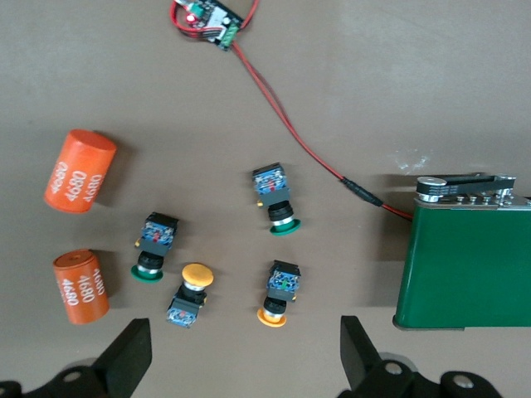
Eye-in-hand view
the yellow cap at 197,274 from gripper fingertips (centimeters):
24
